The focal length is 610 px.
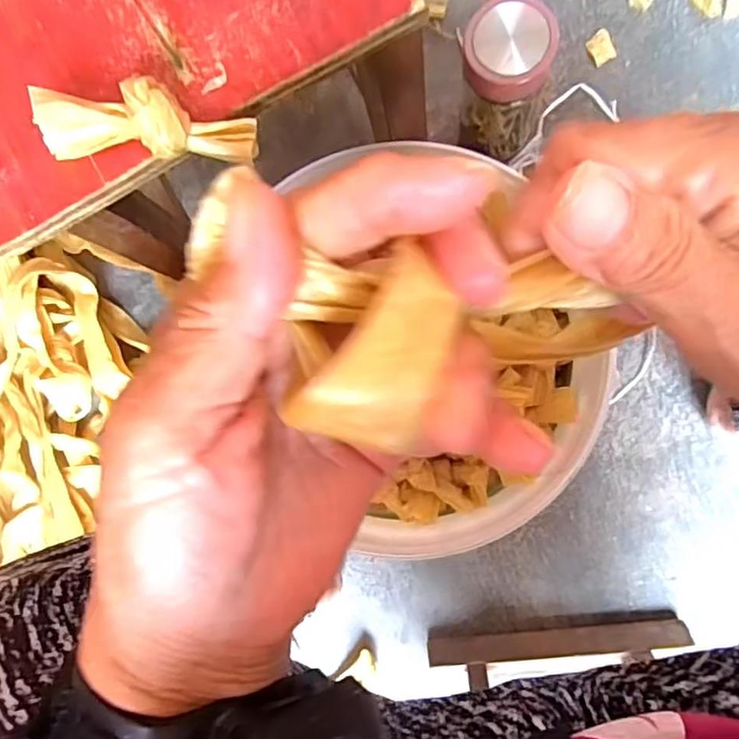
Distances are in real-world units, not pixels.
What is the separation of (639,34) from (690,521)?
48.2 centimetres

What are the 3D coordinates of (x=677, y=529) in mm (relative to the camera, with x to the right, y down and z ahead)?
(302, 157, 606)

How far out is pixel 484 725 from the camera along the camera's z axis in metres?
0.306

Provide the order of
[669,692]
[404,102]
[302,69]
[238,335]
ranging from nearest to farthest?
1. [238,335]
2. [302,69]
3. [669,692]
4. [404,102]

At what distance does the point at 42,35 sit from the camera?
21.1 centimetres

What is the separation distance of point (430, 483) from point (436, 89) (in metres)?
0.441

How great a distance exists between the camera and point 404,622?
624 millimetres

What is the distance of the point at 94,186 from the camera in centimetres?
20.5

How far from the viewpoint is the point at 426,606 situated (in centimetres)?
62.2

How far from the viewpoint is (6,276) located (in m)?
0.615

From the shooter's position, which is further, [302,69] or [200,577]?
[302,69]

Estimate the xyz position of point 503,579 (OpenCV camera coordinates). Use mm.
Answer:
(134, 212, 616)

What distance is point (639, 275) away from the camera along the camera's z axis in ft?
0.437

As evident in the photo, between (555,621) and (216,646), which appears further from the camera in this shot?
(555,621)

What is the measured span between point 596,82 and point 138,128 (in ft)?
1.862

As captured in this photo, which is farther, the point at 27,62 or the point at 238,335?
the point at 27,62

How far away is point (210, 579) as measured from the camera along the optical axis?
0.134 m

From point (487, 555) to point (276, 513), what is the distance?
0.509m

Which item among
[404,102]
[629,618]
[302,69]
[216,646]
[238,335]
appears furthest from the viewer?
[629,618]

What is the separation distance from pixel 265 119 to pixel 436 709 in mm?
555

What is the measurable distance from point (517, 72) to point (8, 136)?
379 mm

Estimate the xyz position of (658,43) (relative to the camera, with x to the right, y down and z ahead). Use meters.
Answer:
(0.284, -0.320, 0.616)

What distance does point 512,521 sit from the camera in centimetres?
38.7
